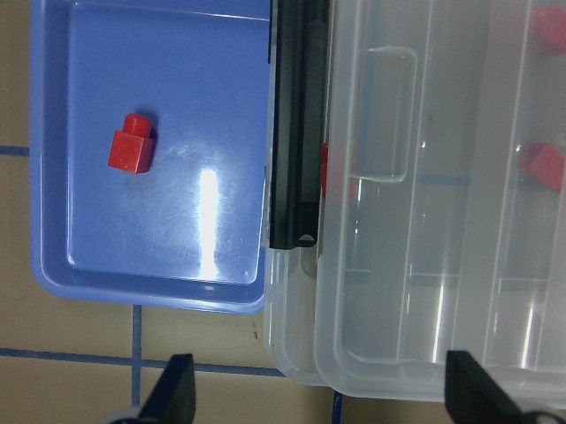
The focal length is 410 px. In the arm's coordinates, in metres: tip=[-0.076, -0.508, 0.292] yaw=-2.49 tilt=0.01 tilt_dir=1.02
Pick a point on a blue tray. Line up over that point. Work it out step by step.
Blue tray: pixel (107, 238)
Going straight down, the gripper lands at: (300, 235)
Error right in the image: about -0.215 m
Error up in the image: about 0.000 m
Image right, in the arm's axes = (cos(yaw), sin(yaw)) = (cos(-2.49), sin(-2.49)) = (-0.795, -0.606)
Image up, in the arm's axes = (-sin(yaw), cos(yaw)) = (0.606, -0.795)
Move = error right * image right + error up * image up = -0.215 * (-0.795, -0.606) + 0.000 * (0.606, -0.795) = (0.171, 0.130) m
Goal = tip + move = (-0.076, -0.508) + (0.171, 0.130) = (0.095, -0.378) m
Length of the move = sqrt(0.171^2 + 0.130^2) = 0.215 m
Already lined up (within 0.02 m)? 0.215 >= 0.02, so no
